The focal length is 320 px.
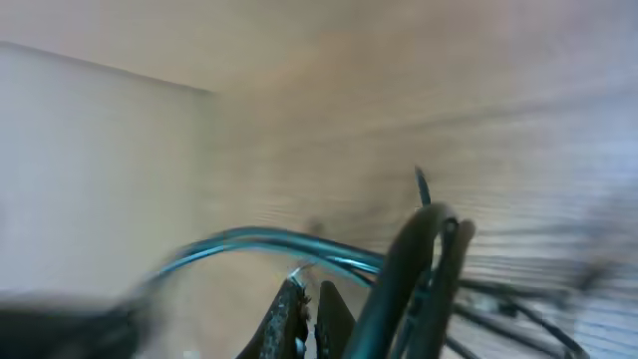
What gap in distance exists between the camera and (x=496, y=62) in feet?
0.94

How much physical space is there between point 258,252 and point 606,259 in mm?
519

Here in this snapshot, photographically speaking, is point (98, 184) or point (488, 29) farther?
point (98, 184)

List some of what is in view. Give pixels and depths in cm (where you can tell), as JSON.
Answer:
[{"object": "pale wall", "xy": [90, 171], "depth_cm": 76.0}, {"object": "thick dark cord", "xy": [414, 274]}]

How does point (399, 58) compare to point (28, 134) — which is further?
point (28, 134)

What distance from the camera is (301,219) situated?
51.5cm

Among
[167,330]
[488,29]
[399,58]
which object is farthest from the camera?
[167,330]

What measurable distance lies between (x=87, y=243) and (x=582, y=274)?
2.966 feet

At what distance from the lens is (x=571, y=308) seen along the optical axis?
0.23 m

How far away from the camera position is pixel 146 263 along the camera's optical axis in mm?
829

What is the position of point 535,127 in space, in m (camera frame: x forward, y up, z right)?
(0.258, 0.041, 0.177)

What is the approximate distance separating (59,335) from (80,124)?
74.7 centimetres

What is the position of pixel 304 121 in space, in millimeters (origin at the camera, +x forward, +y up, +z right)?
(531, 93, -19)

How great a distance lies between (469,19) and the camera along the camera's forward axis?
31.0cm

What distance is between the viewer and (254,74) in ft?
2.27

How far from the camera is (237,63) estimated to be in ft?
2.10

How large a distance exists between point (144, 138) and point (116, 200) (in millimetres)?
170

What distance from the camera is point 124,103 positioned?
79.7cm
